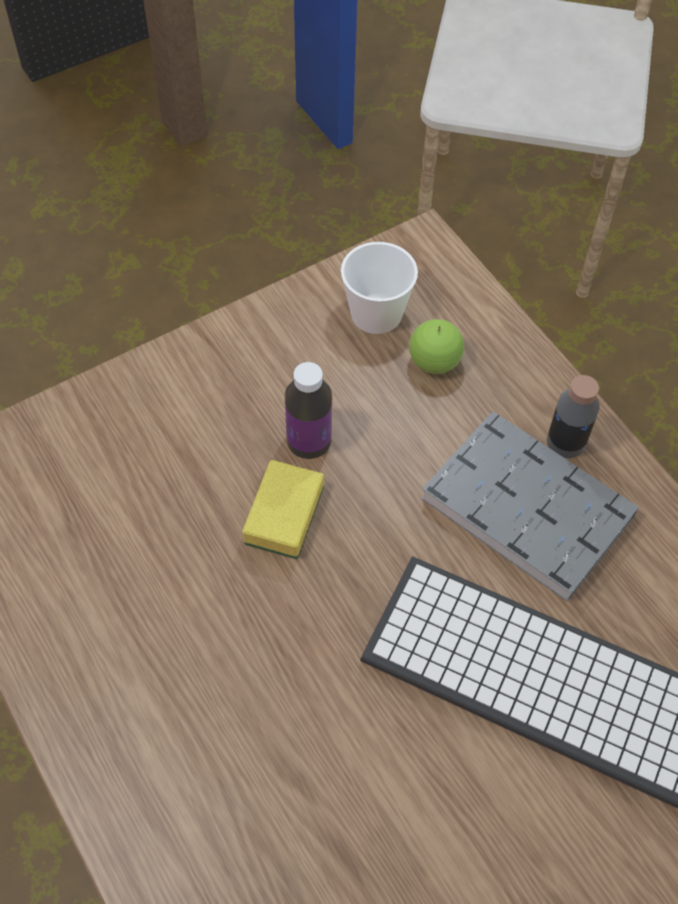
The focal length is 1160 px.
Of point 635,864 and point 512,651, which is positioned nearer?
point 635,864

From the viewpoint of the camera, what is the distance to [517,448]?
132.0 centimetres

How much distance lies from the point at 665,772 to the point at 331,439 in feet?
1.67

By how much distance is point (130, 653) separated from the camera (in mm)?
1208

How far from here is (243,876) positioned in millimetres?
1094

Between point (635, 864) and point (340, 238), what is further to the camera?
point (340, 238)

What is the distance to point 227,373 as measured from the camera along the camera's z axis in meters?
1.40

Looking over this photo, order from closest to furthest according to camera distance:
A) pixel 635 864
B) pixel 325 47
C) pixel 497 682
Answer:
pixel 635 864 < pixel 497 682 < pixel 325 47

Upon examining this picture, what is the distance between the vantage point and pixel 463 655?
1195mm

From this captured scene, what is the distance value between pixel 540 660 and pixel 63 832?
1.16 m

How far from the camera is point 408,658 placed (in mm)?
1195

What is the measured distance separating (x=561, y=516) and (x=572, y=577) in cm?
7.4

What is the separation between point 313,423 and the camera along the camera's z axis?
4.173 feet

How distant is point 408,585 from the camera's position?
123.5 centimetres

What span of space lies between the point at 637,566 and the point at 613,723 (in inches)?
7.48

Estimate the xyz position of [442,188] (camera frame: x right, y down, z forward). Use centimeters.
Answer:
(25.1, -63.8, 281.9)

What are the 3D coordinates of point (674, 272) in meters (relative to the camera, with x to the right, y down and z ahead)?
(0.775, -0.415, 2.691)
